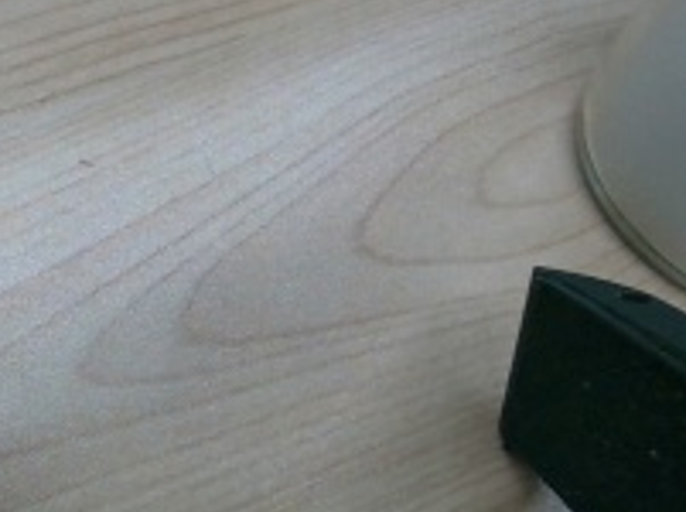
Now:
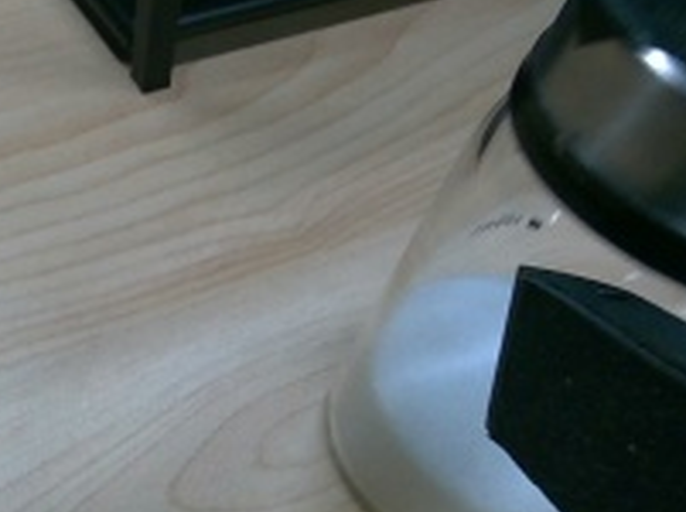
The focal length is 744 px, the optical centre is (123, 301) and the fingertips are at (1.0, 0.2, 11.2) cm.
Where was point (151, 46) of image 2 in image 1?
out of view
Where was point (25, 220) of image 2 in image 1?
out of view
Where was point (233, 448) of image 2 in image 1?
[443, 180]
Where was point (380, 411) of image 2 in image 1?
out of view
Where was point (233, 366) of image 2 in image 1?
[435, 74]
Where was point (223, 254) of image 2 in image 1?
out of view
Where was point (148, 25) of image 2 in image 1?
out of view
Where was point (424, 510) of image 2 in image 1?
out of view
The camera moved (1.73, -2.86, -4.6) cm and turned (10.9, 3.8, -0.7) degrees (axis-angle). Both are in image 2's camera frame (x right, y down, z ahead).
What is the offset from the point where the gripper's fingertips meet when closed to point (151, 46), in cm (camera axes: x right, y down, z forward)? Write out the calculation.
In image 1: out of view, so can't triangulate
Depth by eye ≈ 22.1 cm
Right of the camera = (x − centre x) × depth ÷ focal length = (151 − 123) × 22.1 ÷ 744 = 0.8 cm
Down from the camera = (y − centre y) × depth ÷ focal length = (46 − 301) × 22.1 ÷ 744 = -7.6 cm
Offset = (right, down, depth) − fingertips = (0.8, -7.6, 22.1) − (1.0, 0.2, 11.2) = (-0.2, -7.8, 10.9) cm
Is that point where the fingertips would close? no
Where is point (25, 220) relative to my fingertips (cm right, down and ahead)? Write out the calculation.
In image 1: out of view, so can't triangulate
Depth by eye ≈ 20.1 cm
Right of the camera = (x − centre x) × depth ÷ focal length = (25 − 123) × 20.1 ÷ 744 = -2.6 cm
Down from the camera = (y − centre y) × depth ÷ focal length = (220 − 301) × 20.1 ÷ 744 = -2.2 cm
Offset = (right, down, depth) − fingertips = (-2.6, -2.2, 20.1) − (1.0, 0.2, 11.2) = (-3.6, -2.4, 8.9) cm
Is that point where the fingertips would close? no
